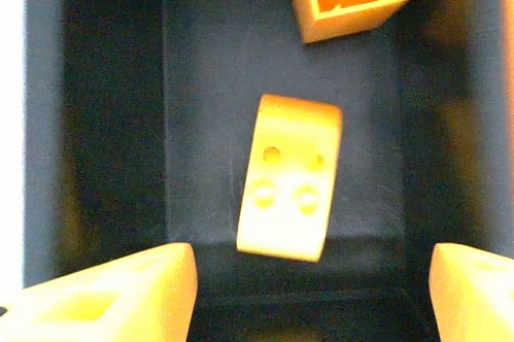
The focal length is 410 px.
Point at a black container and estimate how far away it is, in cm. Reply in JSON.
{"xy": [164, 28], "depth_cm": 18.0}
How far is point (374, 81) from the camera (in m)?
0.182
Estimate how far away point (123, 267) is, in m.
0.077
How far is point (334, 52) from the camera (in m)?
0.182
